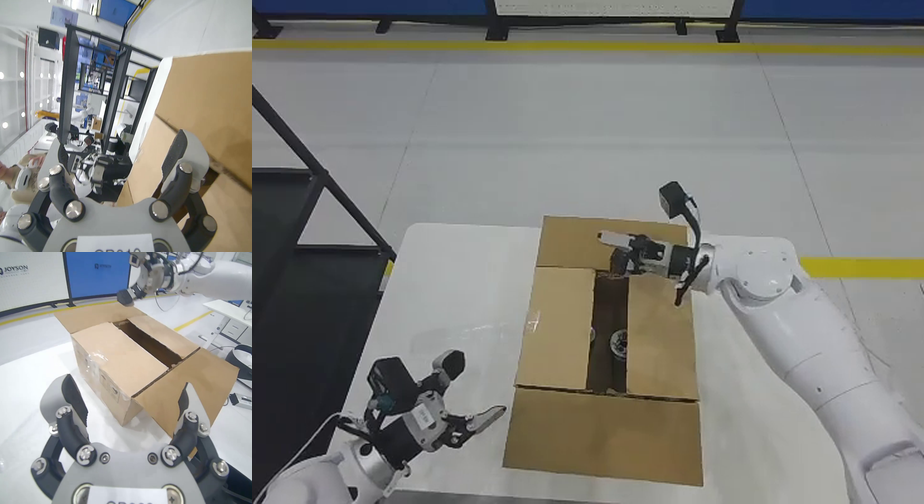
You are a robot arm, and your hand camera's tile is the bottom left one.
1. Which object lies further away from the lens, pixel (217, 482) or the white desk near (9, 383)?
The white desk near (9, 383)
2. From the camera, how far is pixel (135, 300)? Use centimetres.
Around 32.4 centimetres
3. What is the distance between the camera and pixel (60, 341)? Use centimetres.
Around 149.7 centimetres
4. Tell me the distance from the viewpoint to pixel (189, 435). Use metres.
Around 0.071 metres
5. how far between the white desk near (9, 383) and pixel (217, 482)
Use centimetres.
Around 52.2 centimetres
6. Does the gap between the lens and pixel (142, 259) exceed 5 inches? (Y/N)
Y
